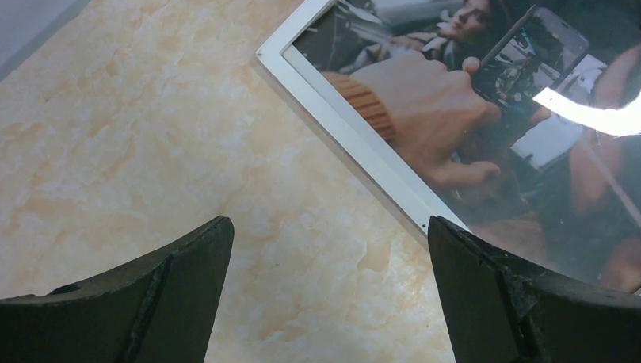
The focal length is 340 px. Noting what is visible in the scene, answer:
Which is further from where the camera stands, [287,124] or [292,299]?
[287,124]

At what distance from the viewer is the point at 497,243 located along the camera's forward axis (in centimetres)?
32.8

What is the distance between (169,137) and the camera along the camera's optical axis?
1.272 feet

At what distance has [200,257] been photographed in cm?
11.2

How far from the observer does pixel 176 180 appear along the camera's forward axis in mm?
379

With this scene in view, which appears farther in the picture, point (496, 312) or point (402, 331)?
point (402, 331)

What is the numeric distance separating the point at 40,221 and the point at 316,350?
1.107 ft

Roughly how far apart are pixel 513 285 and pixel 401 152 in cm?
28.6

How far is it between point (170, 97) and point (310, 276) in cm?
25.6

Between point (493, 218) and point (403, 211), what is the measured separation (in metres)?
0.090

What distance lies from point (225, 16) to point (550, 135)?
1.237ft

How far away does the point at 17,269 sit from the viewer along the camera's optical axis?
381mm

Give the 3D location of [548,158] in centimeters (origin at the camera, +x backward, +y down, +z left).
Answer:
(-32.3, -2.3, -22.1)

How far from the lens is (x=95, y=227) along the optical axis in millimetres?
380

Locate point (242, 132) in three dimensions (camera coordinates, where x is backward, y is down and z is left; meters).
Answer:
(-0.380, -0.054, 0.086)

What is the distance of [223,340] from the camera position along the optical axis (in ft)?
1.140

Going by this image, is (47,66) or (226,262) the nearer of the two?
(226,262)

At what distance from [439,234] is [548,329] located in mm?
68

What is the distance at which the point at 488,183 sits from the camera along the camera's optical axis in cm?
34.1

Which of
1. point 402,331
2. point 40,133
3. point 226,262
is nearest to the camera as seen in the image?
point 226,262

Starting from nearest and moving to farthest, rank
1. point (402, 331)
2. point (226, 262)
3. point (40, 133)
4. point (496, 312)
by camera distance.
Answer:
point (496, 312), point (226, 262), point (402, 331), point (40, 133)

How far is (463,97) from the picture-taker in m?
0.351

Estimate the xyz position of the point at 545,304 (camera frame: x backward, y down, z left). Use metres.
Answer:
(-0.066, 0.024, -0.044)
